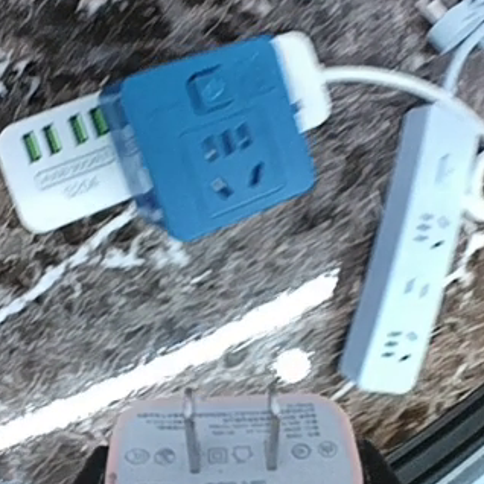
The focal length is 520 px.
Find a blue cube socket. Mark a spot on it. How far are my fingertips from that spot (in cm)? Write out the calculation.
Where the fingertips would meet: pixel (240, 472), depth ≈ 9.2 cm
Blue cube socket: pixel (212, 146), depth ≈ 17.6 cm
Forward = object depth - fingertip depth = 17.6 - 9.2 = 8.4 cm
Right of the fingertips ≈ -0.8 cm
Down from the fingertips ≈ -7.0 cm
Straight-line distance = sqrt(forward^2 + right^2 + down^2) = sqrt(8.4^2 + (-0.8)^2 + (-7.0)^2) = 11.0 cm
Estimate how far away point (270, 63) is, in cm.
17.9
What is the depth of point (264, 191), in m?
0.185
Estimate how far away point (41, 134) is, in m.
0.215
